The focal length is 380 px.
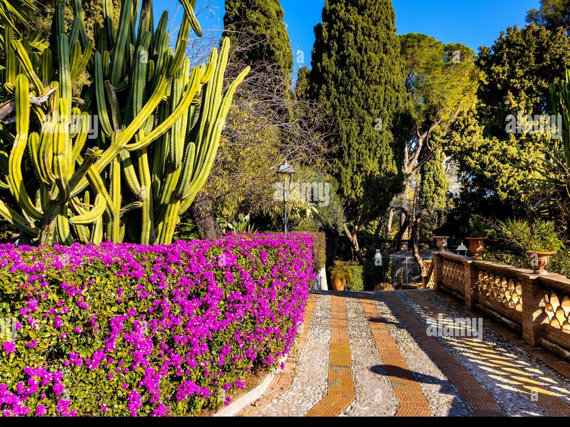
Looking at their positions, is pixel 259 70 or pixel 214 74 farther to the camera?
pixel 259 70

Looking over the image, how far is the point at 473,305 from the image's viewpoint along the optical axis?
25.0ft

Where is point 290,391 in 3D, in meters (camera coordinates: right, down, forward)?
(0.06, 1.84, 3.96)

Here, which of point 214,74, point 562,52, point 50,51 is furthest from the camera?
point 562,52

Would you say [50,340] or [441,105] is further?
[441,105]

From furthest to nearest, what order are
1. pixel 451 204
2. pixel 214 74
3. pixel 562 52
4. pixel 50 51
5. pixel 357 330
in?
pixel 451 204, pixel 562 52, pixel 357 330, pixel 214 74, pixel 50 51

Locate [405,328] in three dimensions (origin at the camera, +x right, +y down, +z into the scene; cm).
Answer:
(203, 195, 638)

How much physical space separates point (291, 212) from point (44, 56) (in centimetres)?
894

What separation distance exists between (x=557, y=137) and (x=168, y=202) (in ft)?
29.4

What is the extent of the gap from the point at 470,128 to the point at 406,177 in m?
7.91

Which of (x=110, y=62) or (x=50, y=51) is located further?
(x=110, y=62)

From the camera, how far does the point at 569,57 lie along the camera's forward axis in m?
14.3

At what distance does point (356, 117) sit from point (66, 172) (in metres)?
15.3

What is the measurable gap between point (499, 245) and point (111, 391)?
9.56 meters

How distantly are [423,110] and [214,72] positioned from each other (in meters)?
20.7

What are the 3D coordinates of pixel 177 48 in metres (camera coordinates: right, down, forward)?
(-1.23, -1.90, 4.49)

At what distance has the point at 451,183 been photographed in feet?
65.8

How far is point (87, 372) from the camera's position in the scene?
2135 millimetres

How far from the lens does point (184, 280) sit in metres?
2.85

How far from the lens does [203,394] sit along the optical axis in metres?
3.02

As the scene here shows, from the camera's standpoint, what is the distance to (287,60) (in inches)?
601

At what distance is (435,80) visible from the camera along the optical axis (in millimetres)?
22531

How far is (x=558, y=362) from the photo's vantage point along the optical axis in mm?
4468
